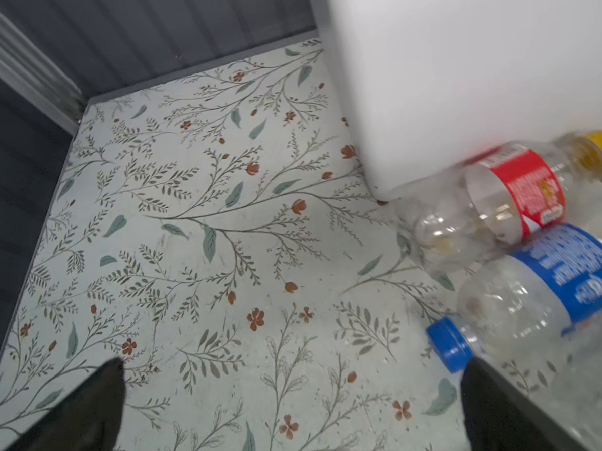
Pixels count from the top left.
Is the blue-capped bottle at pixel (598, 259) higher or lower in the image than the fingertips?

higher

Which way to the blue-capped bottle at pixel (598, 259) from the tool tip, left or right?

right

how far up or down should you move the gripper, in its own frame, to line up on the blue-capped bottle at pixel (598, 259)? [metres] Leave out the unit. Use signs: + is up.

-0.038

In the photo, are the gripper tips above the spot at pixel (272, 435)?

yes

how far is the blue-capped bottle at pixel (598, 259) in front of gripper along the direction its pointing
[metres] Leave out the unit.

0.096

